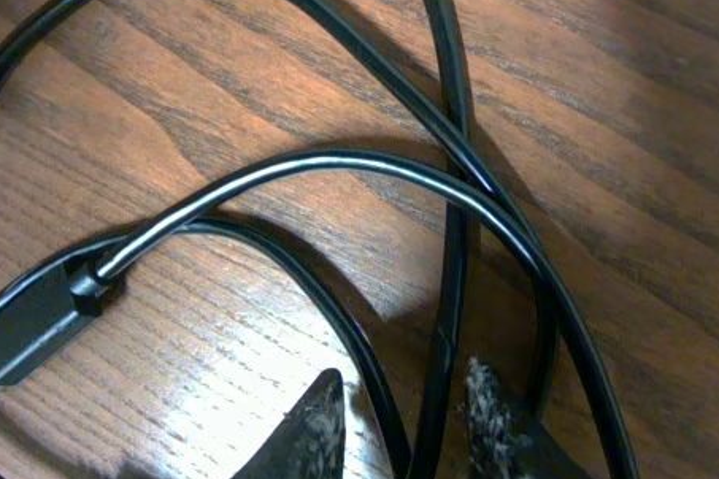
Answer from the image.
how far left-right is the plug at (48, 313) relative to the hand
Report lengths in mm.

Left 76 mm.

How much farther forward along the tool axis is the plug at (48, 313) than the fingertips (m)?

Around 0.02 m.

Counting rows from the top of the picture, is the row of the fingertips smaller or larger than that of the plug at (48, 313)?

Larger.

